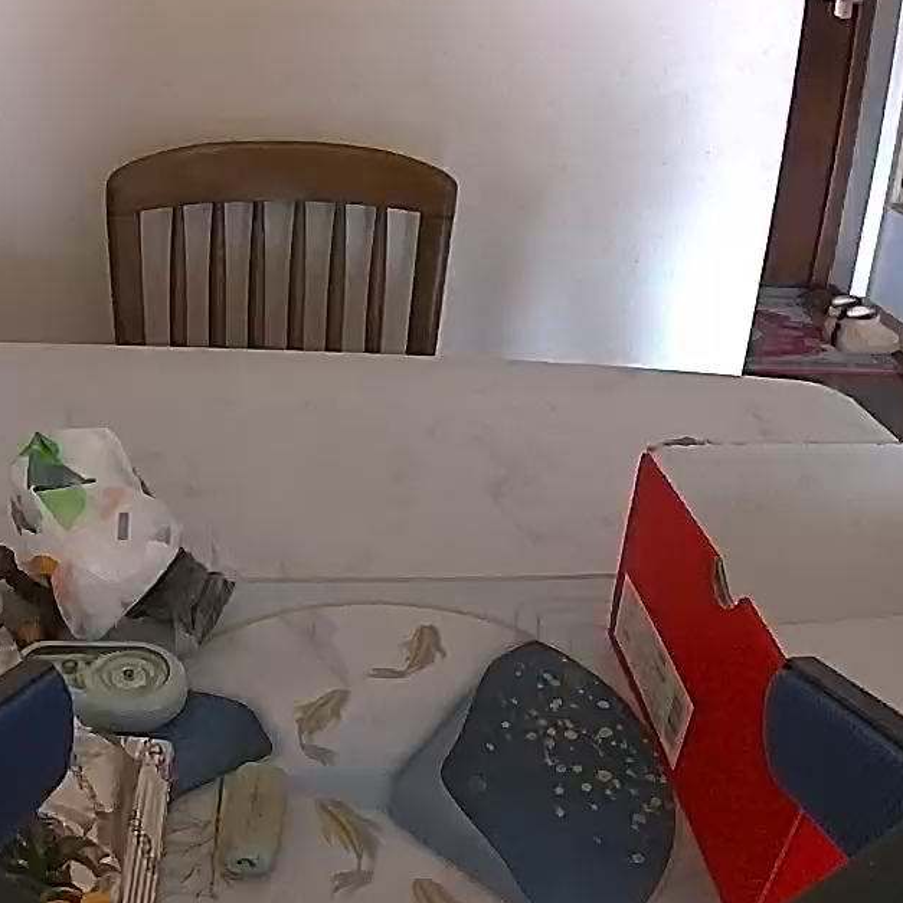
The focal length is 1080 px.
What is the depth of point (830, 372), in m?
2.904
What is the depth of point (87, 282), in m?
1.451
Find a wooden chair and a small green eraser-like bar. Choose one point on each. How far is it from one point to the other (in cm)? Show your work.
Wooden chair: at (281, 246), depth ≈ 142.1 cm
Small green eraser-like bar: at (252, 818), depth ≈ 39.5 cm
Gap across the image ≈ 39.8 cm
Depth gap = 142.1 - 39.5 = 102.6 cm
Total distance = sqrt(gap across the image^2 + depth gap^2) = sqrt(39.8^2 + 102.6^2) = 110.0 cm
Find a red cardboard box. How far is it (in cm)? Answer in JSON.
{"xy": [697, 693], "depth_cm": 42.7}
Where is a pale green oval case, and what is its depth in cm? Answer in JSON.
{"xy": [130, 686], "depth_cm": 45.7}
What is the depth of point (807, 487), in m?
0.520
